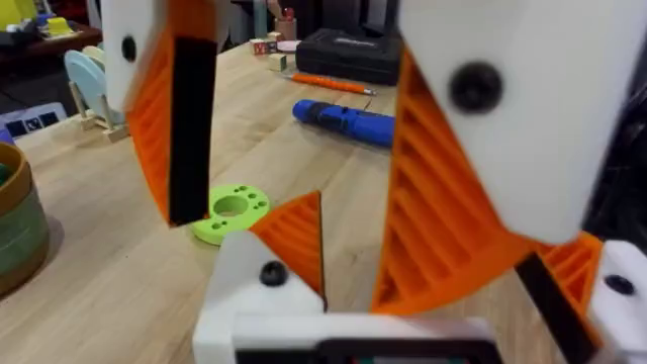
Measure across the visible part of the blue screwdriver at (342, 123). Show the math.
Physical size: about 4.1 cm
Edge pixels: (340, 133), (346, 108)
Size in pixels = sqrt((346 - 340)^2 + (133 - 108)^2) = 26 px
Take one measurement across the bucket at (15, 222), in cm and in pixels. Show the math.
Physical size: about 11.5 cm
Edge pixels: (24, 155), (24, 282)
Size in pixels = 282 - 155 = 127 px
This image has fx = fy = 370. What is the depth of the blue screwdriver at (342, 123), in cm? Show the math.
Distance from the camera = focal length * physical size / size in pixels = 370 * 4.1 / 26 = 58.3 cm
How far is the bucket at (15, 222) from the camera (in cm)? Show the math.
Distance from the camera = focal length * physical size / size in pixels = 370 * 11.5 / 127 = 33.5 cm
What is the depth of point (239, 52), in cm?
92.6
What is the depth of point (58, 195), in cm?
44.0
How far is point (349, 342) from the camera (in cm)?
8.6
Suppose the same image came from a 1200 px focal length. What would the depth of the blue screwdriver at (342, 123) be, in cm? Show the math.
Distance from the camera = focal length * physical size / size in pixels = 1200 * 4.1 / 26 = 189.2 cm
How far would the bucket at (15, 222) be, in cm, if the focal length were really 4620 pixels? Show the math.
Distance from the camera = focal length * physical size / size in pixels = 4620 * 11.5 / 127 = 418.3 cm
